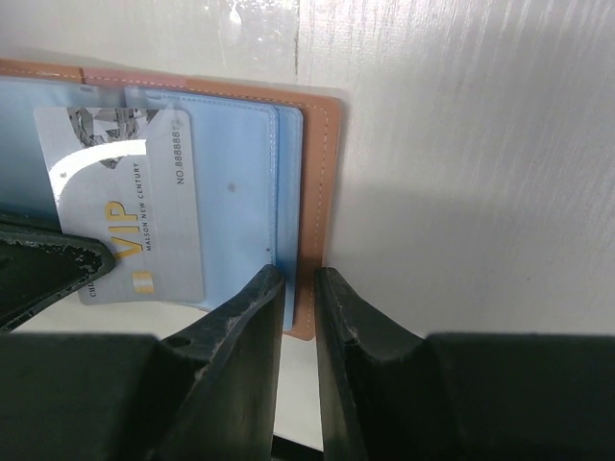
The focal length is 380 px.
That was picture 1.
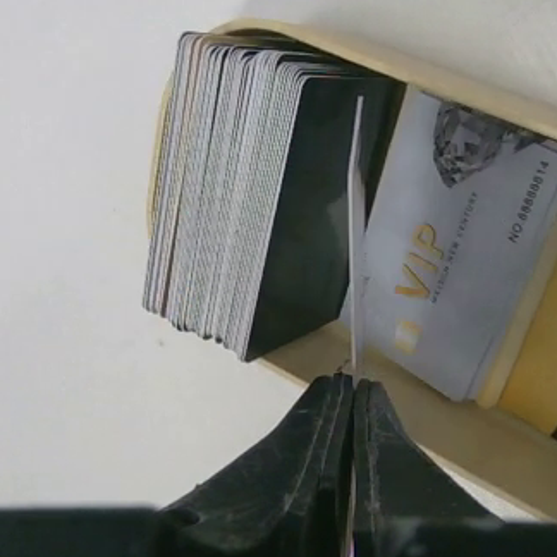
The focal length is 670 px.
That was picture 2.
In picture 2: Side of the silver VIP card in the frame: right.
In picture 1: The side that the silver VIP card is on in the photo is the left.
